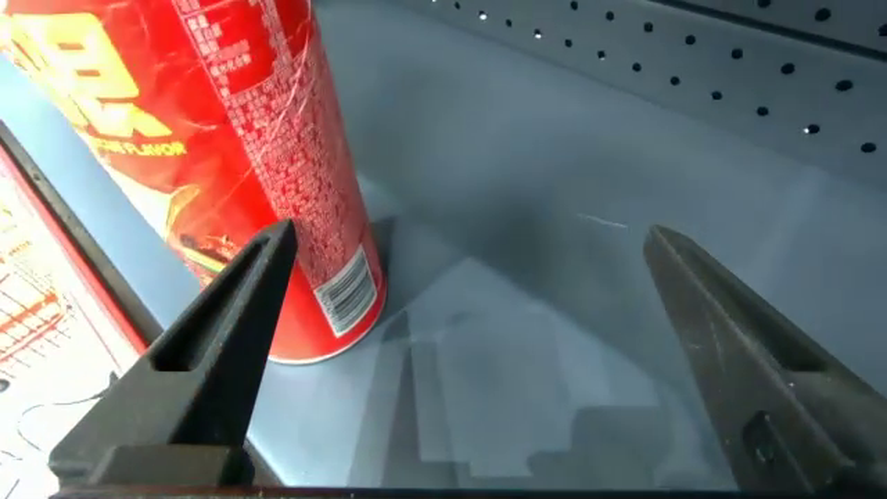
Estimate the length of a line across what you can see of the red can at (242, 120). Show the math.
True size ≈ 6.2 cm
Edges: (138, 208), (323, 53)
Size in the image = √((323 − 138)² + (208 − 53)²) = 241 px
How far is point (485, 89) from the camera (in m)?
0.294
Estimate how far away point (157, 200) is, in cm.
11.1
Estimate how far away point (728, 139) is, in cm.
24.9
